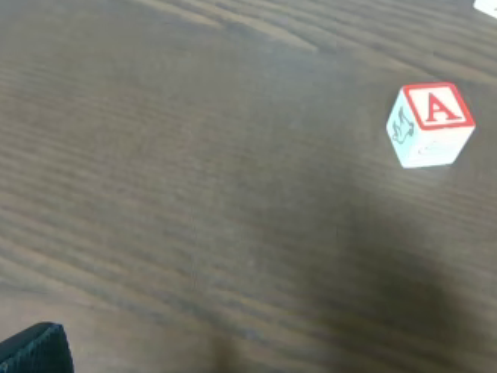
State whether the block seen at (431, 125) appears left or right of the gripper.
right
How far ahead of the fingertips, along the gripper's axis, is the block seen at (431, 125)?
approx. 14.8 centimeters
